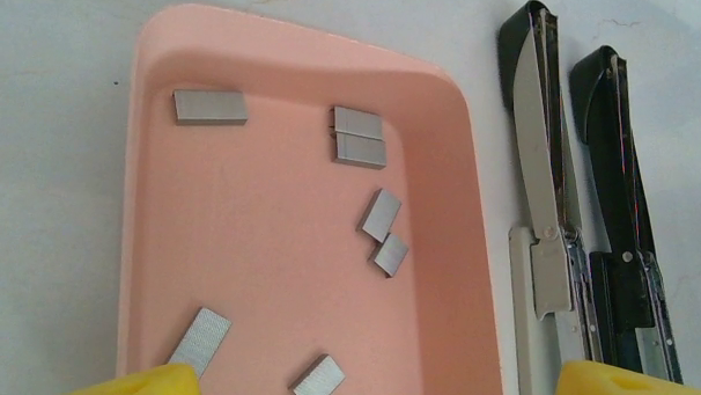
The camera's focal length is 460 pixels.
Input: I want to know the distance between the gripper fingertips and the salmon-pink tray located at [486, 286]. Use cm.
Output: Roughly 9.9 centimetres.
